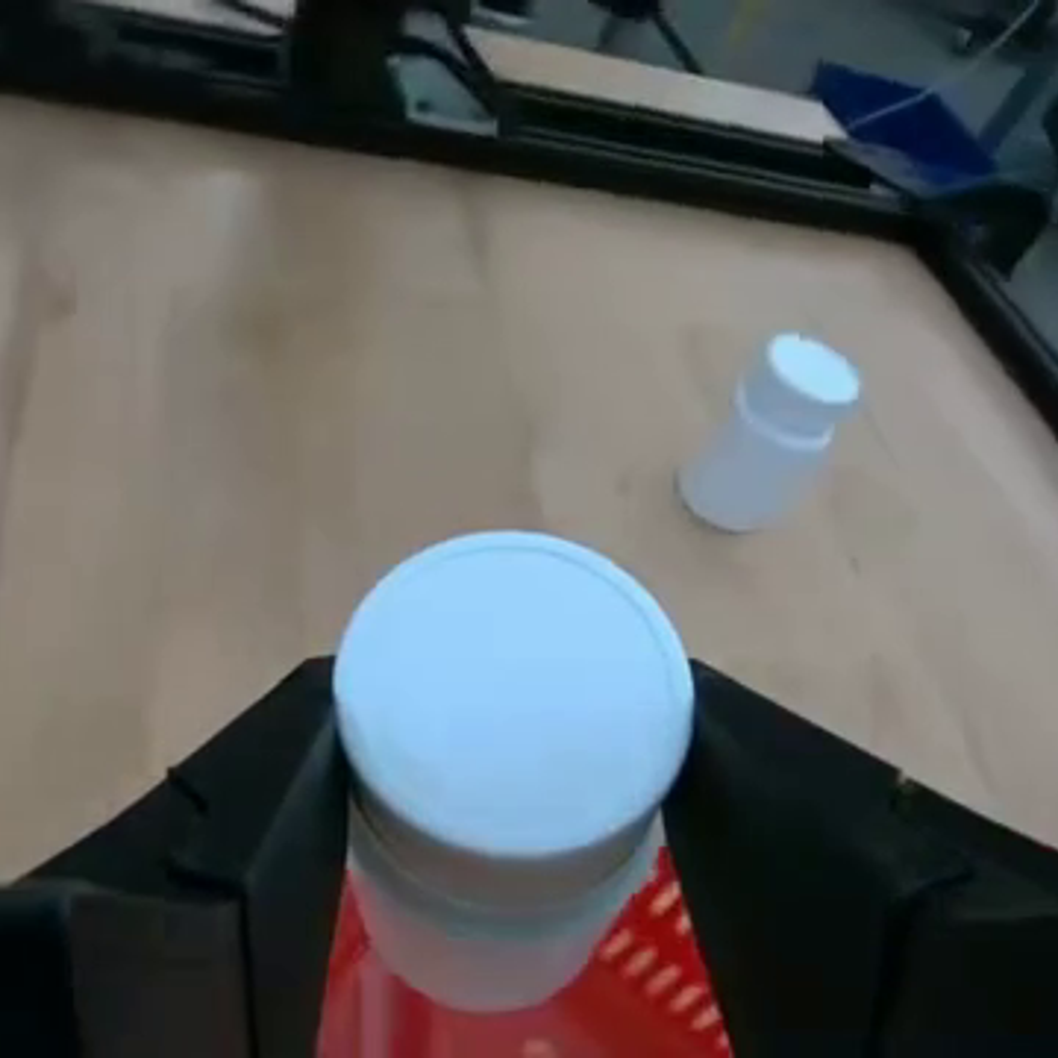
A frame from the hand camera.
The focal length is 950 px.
Input: i wonder if the white cap @ (800, 386) is wider than 0.7 in
Return a boolean.
Output: True
Input: Give me the longest visible dimension of the bottle @ (747, 474).
Output: Roughly 3.0 in
Input: From this photo, how wide is the bottle @ (747, 474)?
Output: Roughly 1.5 in
Input: The bottle @ (747, 474) or the red basket, farther from camera?
Output: The bottle
Input: Judging from the image, how far is the red basket @ (630, 1009) from the white cap @ (800, 386)?
Output: Roughly 8.2 in
Input: What is the depth value of the white cap @ (800, 386)?
Output: Roughly 12.9 in
